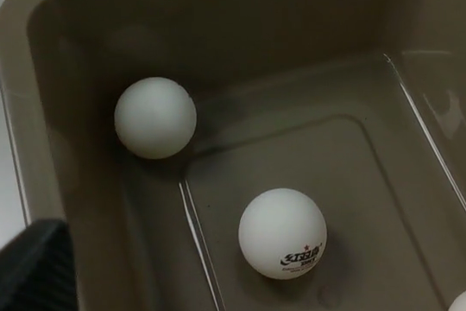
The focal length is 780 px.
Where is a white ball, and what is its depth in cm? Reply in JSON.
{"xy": [283, 227], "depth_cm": 33.1}
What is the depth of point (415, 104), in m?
0.417
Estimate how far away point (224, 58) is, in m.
0.396
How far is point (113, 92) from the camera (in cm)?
38.6
